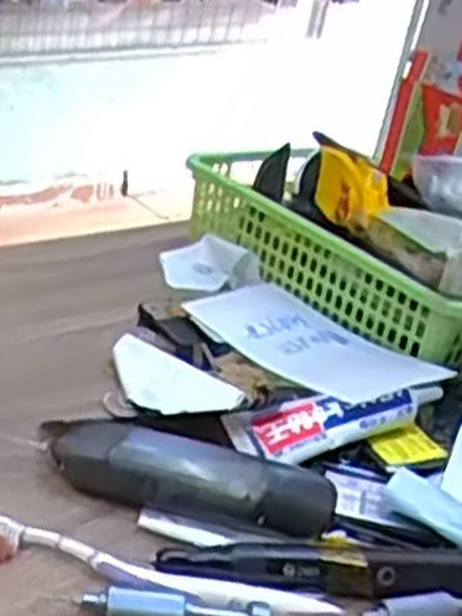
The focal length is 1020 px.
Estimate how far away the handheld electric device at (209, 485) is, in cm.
51.7
